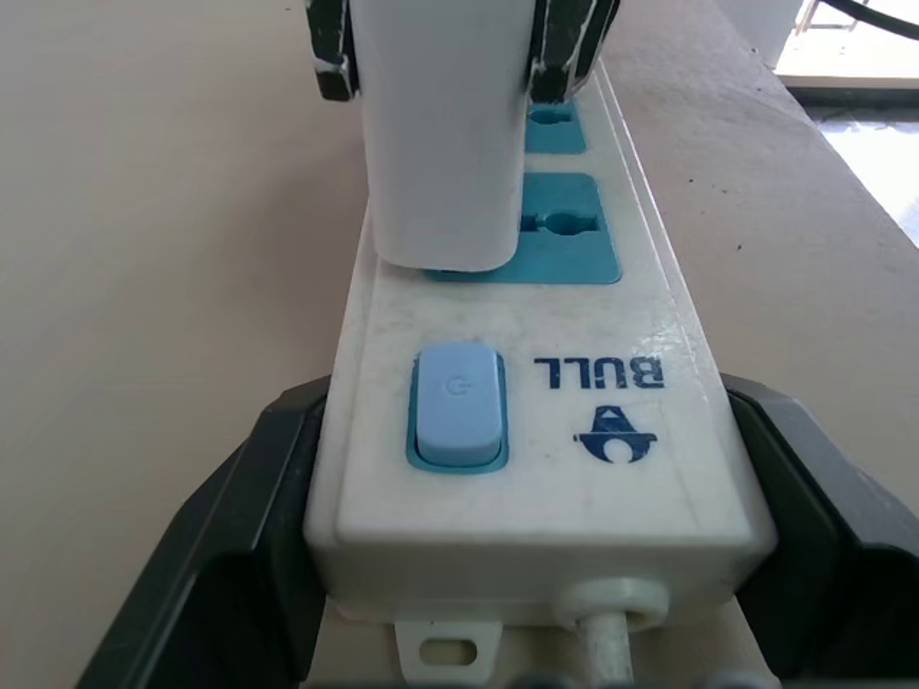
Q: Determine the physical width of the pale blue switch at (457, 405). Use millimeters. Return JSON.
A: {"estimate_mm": 11}
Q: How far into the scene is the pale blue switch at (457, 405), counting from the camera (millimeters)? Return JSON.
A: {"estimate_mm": 74}
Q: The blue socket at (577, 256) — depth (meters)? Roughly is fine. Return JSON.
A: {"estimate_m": 0.10}
